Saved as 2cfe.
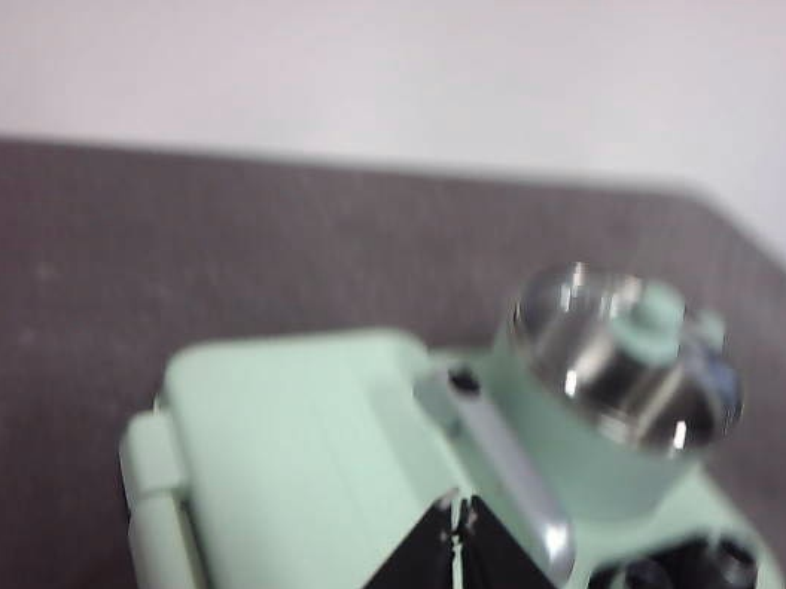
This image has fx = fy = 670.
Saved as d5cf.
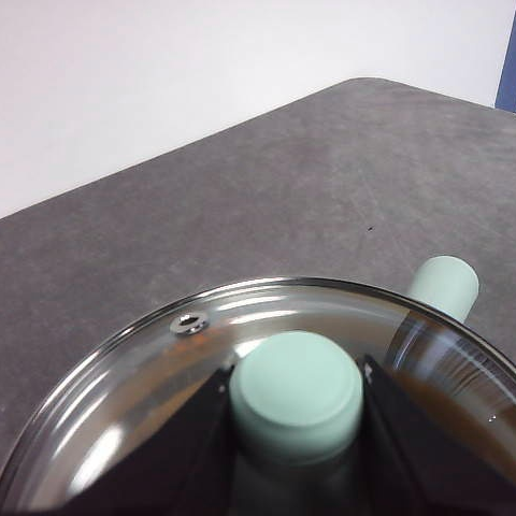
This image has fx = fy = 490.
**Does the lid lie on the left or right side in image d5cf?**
Left

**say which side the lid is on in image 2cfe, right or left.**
Right

